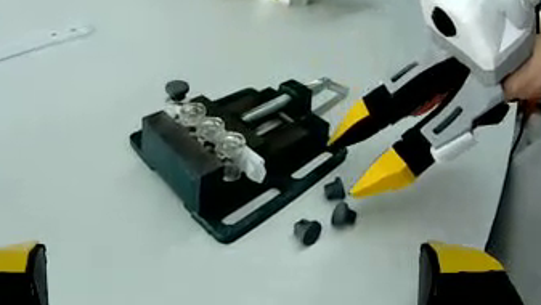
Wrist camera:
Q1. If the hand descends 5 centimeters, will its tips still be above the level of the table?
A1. yes

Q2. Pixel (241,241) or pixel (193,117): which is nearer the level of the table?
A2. pixel (241,241)

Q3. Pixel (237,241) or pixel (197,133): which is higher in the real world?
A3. pixel (197,133)

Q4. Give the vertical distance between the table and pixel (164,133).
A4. approximately 4.3 centimeters

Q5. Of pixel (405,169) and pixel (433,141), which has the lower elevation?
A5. pixel (405,169)

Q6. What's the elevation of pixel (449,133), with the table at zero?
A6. approximately 8.5 centimeters

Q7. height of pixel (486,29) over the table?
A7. approximately 15.9 centimeters

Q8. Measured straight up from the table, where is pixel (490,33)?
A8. approximately 15.8 centimeters

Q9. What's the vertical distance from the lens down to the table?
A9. approximately 19.7 centimeters

